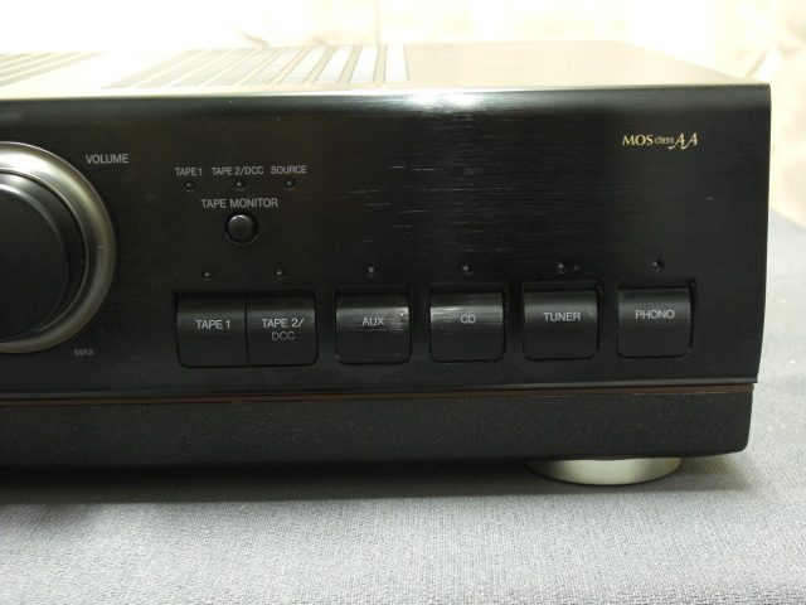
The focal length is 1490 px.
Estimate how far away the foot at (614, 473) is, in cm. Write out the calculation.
Opposite edges: (530, 467), (681, 464)
Physical size: about 5.2 cm
Size in the image = sqrt((681 - 530)^2 + (467 - 464)^2) = 151 px
Depth = focal length * physical size / size in the image = 1490 * 5.2 / 151 = 51.3 cm
